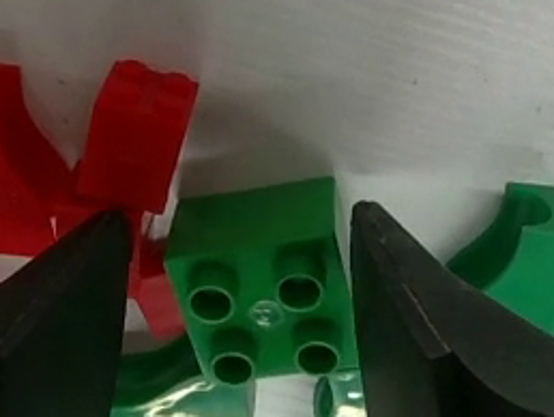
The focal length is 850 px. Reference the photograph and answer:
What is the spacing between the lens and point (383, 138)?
0.517ft

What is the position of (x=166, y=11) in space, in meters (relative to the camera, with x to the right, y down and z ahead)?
(-0.019, -0.034, 0.145)

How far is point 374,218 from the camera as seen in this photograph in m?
0.135

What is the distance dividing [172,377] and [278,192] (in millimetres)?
46

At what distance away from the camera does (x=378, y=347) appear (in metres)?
0.117

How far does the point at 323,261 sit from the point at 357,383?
0.038 meters

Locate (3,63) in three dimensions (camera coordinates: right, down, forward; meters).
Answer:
(-0.050, -0.027, 0.153)

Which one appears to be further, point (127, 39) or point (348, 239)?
point (348, 239)

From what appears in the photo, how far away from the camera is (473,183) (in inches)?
6.39

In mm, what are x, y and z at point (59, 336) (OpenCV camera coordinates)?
(-26, 15, 103)

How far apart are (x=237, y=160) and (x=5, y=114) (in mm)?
43

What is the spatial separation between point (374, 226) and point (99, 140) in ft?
0.162

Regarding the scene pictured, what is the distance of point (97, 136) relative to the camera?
0.472 ft

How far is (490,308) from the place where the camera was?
0.097 meters

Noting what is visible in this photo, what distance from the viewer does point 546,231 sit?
0.151 metres

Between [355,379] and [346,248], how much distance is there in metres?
0.027

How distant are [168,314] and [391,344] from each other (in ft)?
0.253

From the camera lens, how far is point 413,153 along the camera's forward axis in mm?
159

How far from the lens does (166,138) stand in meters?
0.143
